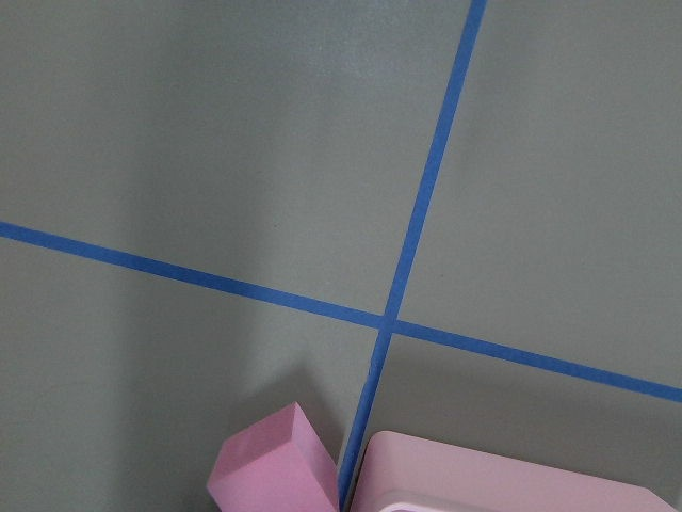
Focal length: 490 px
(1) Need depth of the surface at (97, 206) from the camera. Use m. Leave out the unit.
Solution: 0.334
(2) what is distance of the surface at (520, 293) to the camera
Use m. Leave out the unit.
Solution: 0.353
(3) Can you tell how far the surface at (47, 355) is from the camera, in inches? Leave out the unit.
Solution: 13.6
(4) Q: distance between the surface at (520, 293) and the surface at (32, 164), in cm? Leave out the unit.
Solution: 34.8
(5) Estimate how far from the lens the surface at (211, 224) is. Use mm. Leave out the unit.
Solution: 338
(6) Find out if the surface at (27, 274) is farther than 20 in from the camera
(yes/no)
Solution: No.
